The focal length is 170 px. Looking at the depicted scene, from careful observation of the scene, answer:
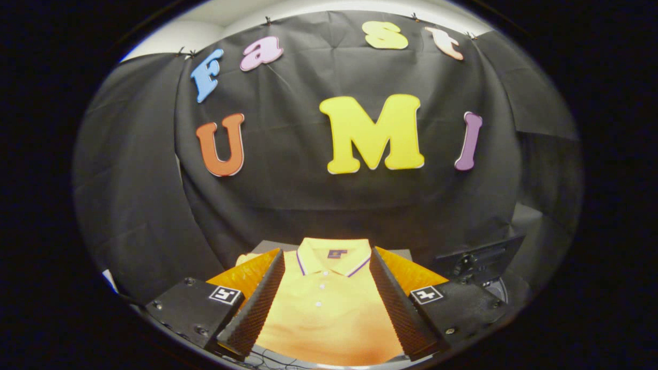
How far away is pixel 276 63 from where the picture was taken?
0.483 m

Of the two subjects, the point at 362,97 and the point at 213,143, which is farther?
the point at 213,143

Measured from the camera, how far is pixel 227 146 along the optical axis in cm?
61.6

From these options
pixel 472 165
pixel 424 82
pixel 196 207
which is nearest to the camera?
pixel 424 82

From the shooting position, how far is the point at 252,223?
0.744m

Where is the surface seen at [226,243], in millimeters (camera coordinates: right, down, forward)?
(-576, 380, 795)

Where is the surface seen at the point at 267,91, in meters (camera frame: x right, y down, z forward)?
(-0.232, -0.403, 0.528)

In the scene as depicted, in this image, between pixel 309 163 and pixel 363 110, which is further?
pixel 309 163

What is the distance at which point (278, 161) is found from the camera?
61.8 centimetres

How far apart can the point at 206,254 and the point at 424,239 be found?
1.174 meters

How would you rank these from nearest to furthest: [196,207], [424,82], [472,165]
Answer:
[424,82]
[472,165]
[196,207]

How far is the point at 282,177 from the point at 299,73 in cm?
46.5

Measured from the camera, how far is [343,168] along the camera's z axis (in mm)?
596

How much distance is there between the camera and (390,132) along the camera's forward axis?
530 mm

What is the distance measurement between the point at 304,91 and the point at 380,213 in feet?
1.984

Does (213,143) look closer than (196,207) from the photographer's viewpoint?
Yes

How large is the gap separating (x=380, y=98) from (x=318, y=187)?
0.431 m

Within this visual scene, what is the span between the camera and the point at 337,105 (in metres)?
0.519

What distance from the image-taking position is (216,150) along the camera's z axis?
0.628 m

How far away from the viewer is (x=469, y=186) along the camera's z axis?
0.609 metres

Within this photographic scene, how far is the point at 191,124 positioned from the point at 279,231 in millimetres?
764

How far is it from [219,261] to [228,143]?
32.20 inches

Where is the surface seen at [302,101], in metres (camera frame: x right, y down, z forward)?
(-0.091, -0.334, 0.529)
